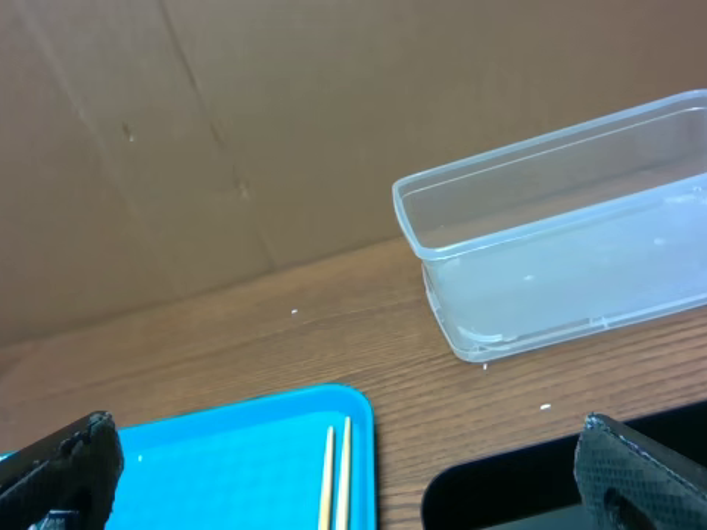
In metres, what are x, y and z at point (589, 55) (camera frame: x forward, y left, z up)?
(0.541, -0.268, 0.238)

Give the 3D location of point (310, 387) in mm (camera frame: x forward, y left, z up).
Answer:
(384, 35, -99)

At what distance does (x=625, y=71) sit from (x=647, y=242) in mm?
319

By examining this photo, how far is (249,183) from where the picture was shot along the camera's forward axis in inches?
23.80

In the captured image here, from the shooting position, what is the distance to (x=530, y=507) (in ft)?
0.84

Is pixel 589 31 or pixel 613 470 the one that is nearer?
pixel 613 470

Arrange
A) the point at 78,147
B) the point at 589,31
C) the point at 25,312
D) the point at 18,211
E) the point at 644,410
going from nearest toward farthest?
1. the point at 644,410
2. the point at 589,31
3. the point at 78,147
4. the point at 18,211
5. the point at 25,312

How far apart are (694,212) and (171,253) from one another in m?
0.58

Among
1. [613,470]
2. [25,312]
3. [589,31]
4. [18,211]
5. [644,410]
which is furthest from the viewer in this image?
[25,312]

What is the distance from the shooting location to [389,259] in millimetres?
588

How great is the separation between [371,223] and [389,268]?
8.8 centimetres

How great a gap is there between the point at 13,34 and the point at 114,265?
29.5 cm

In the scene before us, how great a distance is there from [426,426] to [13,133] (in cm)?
59.1

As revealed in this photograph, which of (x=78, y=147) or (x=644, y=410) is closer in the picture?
(x=644, y=410)

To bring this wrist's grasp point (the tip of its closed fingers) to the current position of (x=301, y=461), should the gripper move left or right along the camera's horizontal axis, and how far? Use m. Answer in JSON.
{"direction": "left", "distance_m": 0.036}

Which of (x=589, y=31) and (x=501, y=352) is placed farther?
(x=589, y=31)

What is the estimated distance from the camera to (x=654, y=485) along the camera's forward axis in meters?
0.07

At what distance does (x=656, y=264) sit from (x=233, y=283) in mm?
506

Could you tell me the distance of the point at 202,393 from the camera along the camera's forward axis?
1.500ft

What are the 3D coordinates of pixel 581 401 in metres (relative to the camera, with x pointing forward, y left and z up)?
(0.317, -0.151, -0.090)

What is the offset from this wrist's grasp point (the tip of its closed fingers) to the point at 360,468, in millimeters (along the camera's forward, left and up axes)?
(219, -6, -99)

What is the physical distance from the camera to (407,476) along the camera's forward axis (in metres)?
0.31

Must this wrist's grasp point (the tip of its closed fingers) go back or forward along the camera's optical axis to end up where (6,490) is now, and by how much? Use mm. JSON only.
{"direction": "back", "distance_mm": 31}

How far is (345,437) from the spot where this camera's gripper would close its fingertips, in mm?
262

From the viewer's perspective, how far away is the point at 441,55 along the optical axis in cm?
53.9

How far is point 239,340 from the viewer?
1.724 ft

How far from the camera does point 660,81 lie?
554mm
